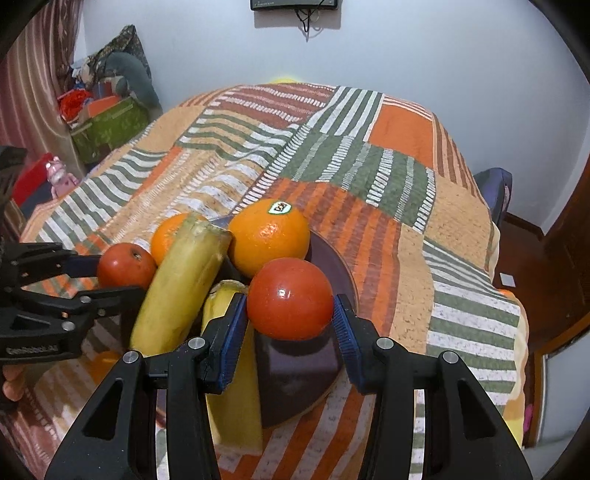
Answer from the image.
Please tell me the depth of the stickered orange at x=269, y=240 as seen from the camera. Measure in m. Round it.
0.15 m
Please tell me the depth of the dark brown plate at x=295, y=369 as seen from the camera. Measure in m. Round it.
0.13 m
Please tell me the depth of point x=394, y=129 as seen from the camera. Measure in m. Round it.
0.33 m
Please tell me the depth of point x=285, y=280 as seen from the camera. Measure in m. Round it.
0.11 m
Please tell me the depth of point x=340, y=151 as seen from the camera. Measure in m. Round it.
0.29 m
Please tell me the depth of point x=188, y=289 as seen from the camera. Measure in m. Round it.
0.13 m
